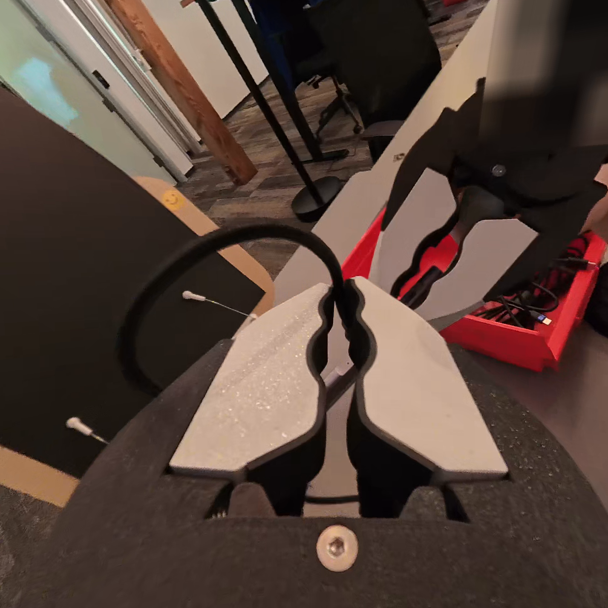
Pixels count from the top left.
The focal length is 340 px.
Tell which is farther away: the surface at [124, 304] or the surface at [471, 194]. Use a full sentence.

Between the surface at [124, 304] and the surface at [471, 194], the one lying at greater depth is the surface at [124, 304].

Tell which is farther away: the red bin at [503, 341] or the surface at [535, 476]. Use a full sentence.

Between the red bin at [503, 341] and the surface at [535, 476], the one lying at greater depth is the red bin at [503, 341].

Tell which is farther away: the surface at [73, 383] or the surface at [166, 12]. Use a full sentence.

Between the surface at [73, 383] and the surface at [166, 12], the one lying at greater depth is the surface at [166, 12].

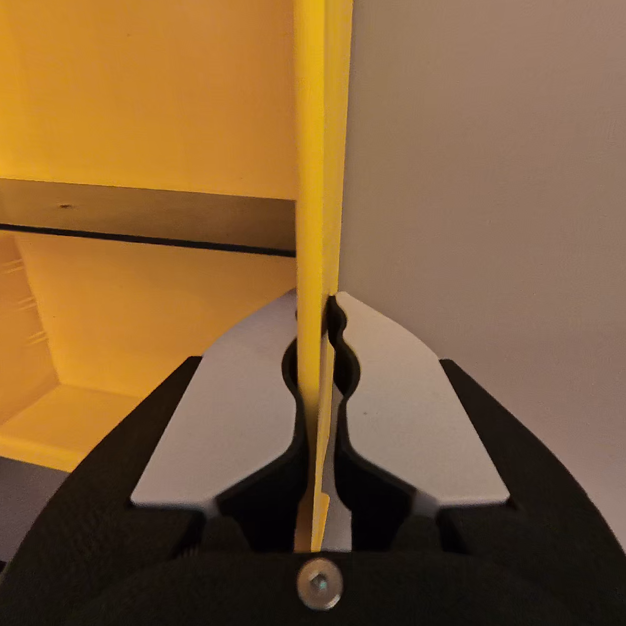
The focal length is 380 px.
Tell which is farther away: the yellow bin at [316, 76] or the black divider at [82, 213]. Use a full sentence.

Between the yellow bin at [316, 76] and the black divider at [82, 213], the one lying at greater depth is the black divider.

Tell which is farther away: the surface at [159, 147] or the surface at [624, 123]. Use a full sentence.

Between the surface at [159, 147] and the surface at [624, 123], the one lying at greater depth is the surface at [159, 147].

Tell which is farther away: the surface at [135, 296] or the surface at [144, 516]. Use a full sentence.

Between the surface at [135, 296] and the surface at [144, 516], the one lying at greater depth is the surface at [135, 296].

